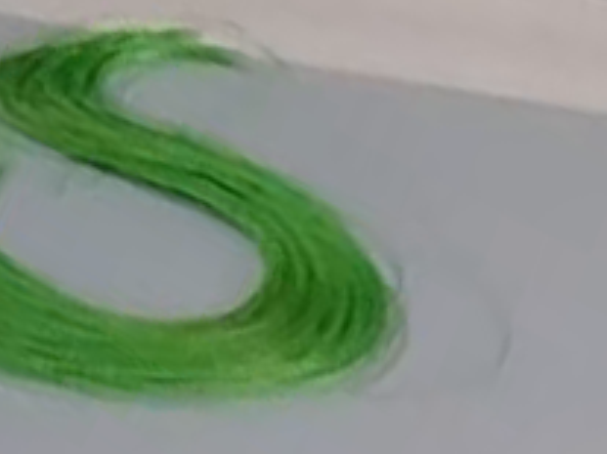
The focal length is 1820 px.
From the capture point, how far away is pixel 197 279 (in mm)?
497

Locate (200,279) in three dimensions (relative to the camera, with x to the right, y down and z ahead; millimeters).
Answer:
(-28, 14, 499)

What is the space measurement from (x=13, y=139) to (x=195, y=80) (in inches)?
3.04

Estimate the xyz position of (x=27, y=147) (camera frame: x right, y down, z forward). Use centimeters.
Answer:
(-8.1, -2.3, 53.2)

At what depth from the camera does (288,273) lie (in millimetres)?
485

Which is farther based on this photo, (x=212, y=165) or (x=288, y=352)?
(x=212, y=165)

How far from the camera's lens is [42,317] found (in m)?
0.46

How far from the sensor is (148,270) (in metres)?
0.49

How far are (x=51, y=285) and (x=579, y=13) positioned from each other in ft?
0.89

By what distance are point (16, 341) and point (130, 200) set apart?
74mm

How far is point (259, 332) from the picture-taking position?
466mm

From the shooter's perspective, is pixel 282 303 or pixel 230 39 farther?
pixel 230 39

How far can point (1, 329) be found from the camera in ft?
1.51

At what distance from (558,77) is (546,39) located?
0.01 m

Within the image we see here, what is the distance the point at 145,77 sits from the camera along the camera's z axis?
0.58m

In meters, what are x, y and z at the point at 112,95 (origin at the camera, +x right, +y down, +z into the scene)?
(-0.060, -0.042, 0.575)

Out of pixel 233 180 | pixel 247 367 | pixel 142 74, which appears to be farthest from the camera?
pixel 142 74

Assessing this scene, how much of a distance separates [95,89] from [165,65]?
0.083ft

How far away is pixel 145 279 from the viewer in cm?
49.0

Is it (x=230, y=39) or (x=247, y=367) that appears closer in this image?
(x=247, y=367)

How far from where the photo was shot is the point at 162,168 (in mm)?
516

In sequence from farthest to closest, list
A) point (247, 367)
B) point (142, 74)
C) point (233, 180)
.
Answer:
point (142, 74), point (233, 180), point (247, 367)
